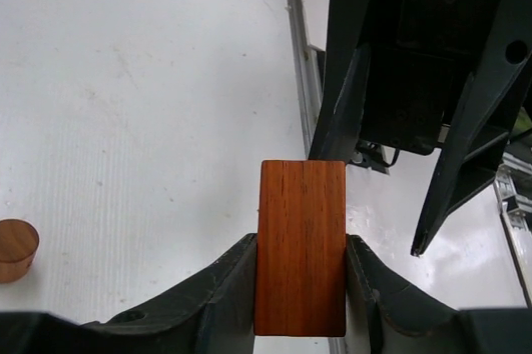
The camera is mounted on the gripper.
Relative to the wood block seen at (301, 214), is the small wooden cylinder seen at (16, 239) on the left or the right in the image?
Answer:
left
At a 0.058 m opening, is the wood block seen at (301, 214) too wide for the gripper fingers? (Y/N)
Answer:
N
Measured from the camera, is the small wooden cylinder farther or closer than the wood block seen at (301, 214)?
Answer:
farther
